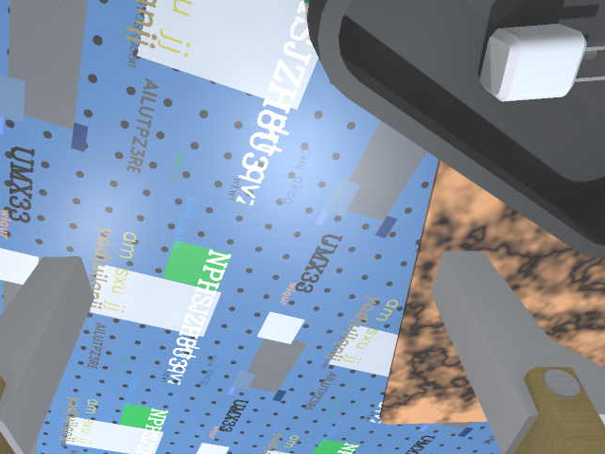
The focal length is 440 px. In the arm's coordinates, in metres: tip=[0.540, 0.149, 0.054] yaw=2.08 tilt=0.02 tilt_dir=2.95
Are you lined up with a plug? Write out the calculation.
Plug: pixel (538, 61)
Going straight down, the gripper lands at: (254, 78)
Error right in the picture ≈ 0.115 m
Error up in the picture ≈ 0.013 m
Picture right, in the arm's axes = (cos(yaw), sin(yaw)) = (cos(2.08), sin(2.08)) = (-0.487, 0.873)
Picture up, in the arm's axes = (-sin(yaw), cos(yaw)) = (-0.873, -0.487)
Move = error right × picture right + error up × picture up = 0.115 × (-0.487, 0.873) + 0.013 × (-0.873, -0.487) = (-0.067, 0.094) m
Target = tip + move = (0.540, 0.149) + (-0.067, 0.094) = (0.473, 0.243) m
Distance to move = √((-0.067)² + 0.094²) = 0.115 m
Lined up (within 0.02 m)? 0.115 ≥ 0.02, so no
